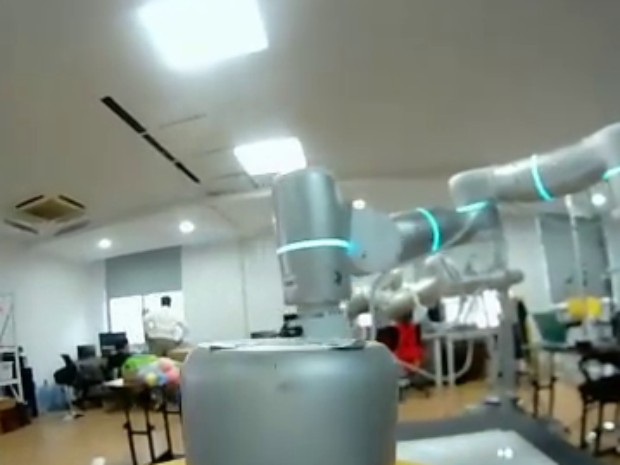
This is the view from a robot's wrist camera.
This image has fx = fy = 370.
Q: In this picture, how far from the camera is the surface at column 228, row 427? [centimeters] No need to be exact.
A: 6 centimeters
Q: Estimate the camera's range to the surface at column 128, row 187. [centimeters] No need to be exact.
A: 355 centimeters
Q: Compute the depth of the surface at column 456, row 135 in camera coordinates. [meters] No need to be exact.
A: 3.25 meters
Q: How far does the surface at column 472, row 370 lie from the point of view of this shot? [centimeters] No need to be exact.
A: 425 centimeters
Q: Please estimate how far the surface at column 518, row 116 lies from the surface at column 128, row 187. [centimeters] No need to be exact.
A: 389 centimeters
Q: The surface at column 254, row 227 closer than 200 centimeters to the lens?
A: No
